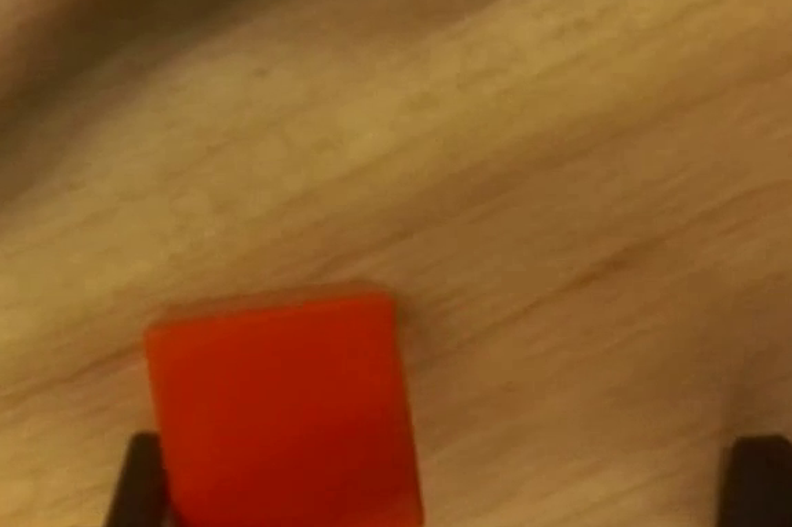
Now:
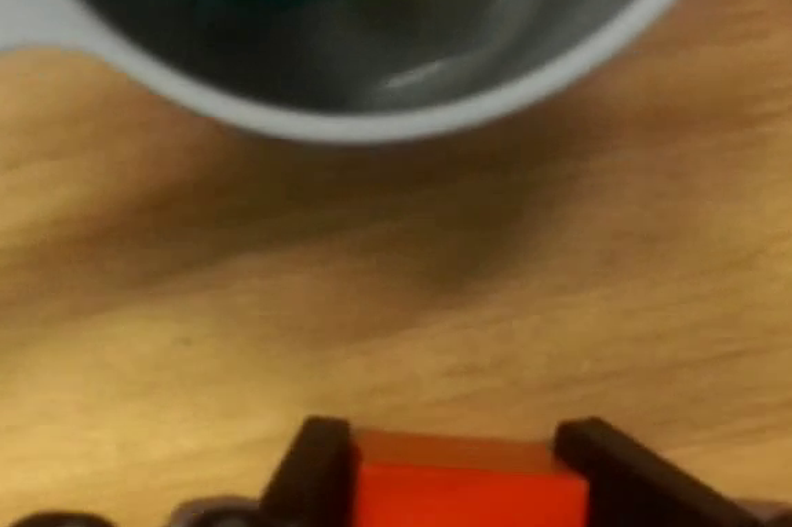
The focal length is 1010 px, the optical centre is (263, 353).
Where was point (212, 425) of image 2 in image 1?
[312, 160]
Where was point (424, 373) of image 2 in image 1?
[530, 42]
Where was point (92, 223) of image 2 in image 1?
out of view
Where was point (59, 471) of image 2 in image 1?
[157, 253]
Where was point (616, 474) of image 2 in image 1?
moved
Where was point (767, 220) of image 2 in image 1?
out of view
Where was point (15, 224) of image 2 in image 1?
out of view
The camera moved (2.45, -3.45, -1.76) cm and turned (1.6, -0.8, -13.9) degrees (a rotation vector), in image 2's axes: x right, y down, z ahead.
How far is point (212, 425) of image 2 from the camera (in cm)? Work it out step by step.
In image 1: (312, 160)
Lens distortion: small
Corrected for the turn = (312, 160) rotated by (-1.6, 0.8, 13.9) degrees = (367, 208)
Disparity in y = 208 - 425 = -217 px
Pixels from centre = 208 - 353 = -145 px
Depth = (focal length * move down - pixels from centre * move ahead) / disparity = (1010 * (-3.45) - (-145) * (-1.76)) / (-217) = (-3484.5 - 255.2) / (-217) = -3739.7 / (-217) = 17.2 cm
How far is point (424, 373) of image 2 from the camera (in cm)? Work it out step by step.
In image 1: (530, 42)
Lens distortion: small
Corrected for the turn = (530, 42) rotated by (-1.6, 0.8, 13.9) degrees = (606, 146)
Disparity in y = 146 - 373 = -227 px
Pixels from centre = 146 - 353 = -207 px
Depth = (focal length * move down - pixels from centre * move ahead) / disparity = (1010 * (-3.45) - (-207) * (-1.76)) / (-227) = (-3484.5 - 364.32) / (-227) = -3848.82 / (-227) = 17.0 cm
